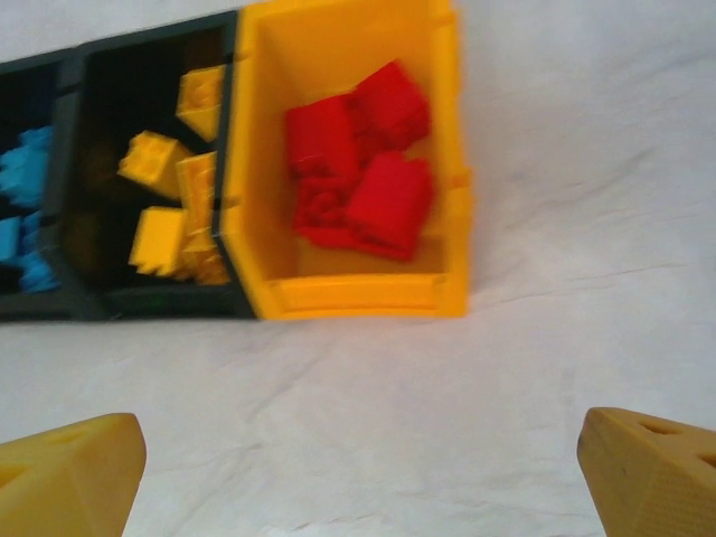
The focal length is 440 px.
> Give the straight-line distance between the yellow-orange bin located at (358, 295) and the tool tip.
15.0 centimetres
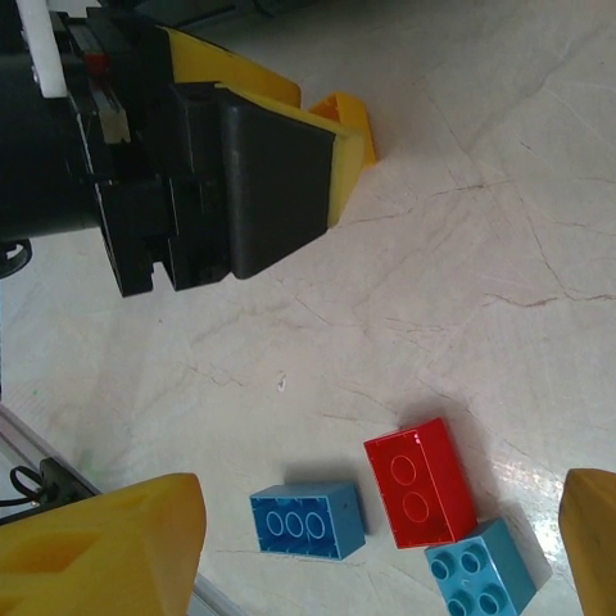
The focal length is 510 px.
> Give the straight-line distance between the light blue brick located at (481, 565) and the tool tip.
12.7 centimetres
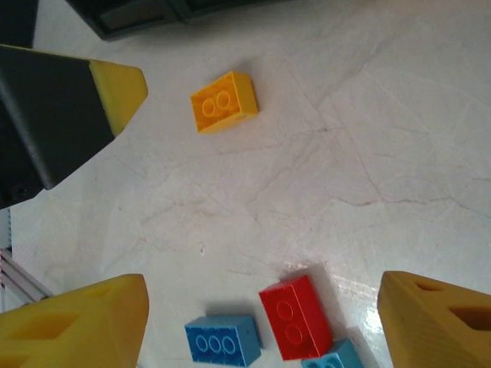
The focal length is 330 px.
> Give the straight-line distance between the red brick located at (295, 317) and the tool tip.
14.4 centimetres
